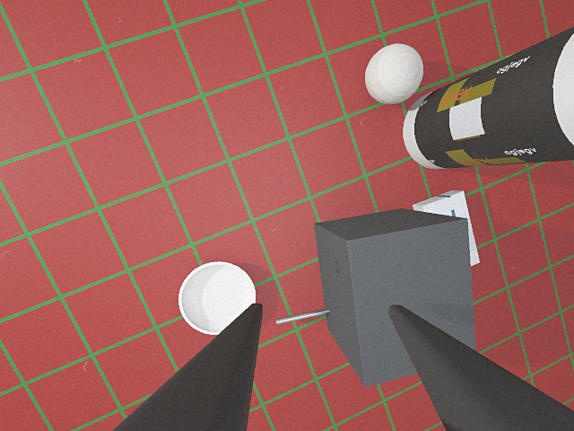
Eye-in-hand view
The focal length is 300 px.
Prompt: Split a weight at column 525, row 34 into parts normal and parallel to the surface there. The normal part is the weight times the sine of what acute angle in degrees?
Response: 90 degrees

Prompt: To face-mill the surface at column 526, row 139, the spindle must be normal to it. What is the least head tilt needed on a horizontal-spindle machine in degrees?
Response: 0 degrees

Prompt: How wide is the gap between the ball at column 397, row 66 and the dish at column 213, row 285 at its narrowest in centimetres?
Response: 15 cm

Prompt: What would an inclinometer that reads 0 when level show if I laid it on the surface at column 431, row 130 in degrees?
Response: 90 degrees

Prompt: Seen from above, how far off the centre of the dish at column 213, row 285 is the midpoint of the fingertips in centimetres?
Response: 6 cm

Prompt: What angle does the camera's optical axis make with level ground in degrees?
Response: 78 degrees

